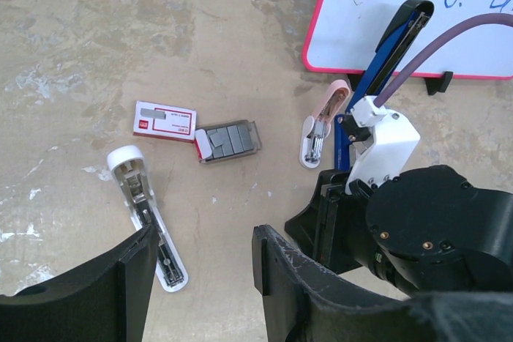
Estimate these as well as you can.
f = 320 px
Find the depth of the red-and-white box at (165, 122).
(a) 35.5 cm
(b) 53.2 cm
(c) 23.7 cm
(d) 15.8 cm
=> a
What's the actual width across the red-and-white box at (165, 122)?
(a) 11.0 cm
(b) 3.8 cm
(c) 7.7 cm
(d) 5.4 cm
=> b
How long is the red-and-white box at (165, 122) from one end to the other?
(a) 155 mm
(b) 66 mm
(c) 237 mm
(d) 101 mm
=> b
